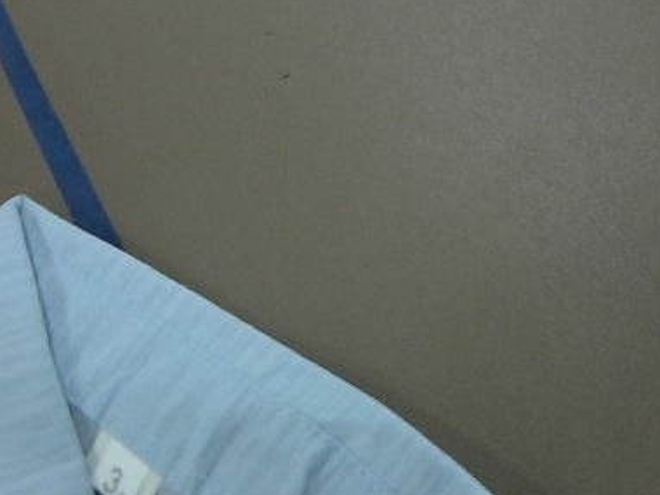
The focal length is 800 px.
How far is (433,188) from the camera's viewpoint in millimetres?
216

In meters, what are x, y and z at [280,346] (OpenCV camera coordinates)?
(-0.012, 0.025, 0.212)

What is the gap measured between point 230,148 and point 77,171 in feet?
0.18

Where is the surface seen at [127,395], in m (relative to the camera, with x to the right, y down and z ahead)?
(-0.053, 0.039, 0.225)

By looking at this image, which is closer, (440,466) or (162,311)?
(440,466)

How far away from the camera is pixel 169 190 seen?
0.826ft

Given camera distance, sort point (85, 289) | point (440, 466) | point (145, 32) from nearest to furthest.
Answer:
point (440, 466)
point (85, 289)
point (145, 32)

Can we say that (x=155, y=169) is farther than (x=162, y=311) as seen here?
Yes

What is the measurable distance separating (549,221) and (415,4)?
0.296 ft

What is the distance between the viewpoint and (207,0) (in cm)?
28.4

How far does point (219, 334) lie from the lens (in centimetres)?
22.1

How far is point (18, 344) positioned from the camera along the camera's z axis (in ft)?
0.80

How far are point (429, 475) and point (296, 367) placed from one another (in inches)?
1.83

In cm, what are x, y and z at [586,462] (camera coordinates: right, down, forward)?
(5.4, 4.5, 16.8)

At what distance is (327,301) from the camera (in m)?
0.21

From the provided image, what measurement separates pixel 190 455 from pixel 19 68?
17.1 cm

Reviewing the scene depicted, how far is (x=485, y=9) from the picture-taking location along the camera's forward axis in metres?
0.24

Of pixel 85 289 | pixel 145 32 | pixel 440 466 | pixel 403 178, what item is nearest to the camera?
pixel 440 466

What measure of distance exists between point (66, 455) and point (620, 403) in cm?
14.3

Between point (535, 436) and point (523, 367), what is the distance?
1.6cm

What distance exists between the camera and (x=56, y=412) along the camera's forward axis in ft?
0.76

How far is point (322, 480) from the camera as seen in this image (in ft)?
0.61
